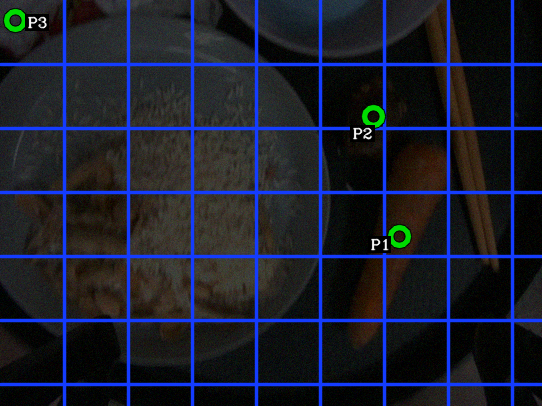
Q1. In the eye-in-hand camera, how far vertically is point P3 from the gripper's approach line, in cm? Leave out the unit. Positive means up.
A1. 7.5

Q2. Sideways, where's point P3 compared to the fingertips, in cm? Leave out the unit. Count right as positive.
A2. -14.1

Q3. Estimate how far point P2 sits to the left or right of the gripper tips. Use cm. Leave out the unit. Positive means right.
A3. 4.0

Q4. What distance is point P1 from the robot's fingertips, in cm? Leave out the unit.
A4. 12.2

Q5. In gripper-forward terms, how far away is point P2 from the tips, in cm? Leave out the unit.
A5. 12.5

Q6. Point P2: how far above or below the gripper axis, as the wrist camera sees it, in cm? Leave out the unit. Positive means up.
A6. 2.8

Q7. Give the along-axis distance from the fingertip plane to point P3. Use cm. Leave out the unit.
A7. 13.2

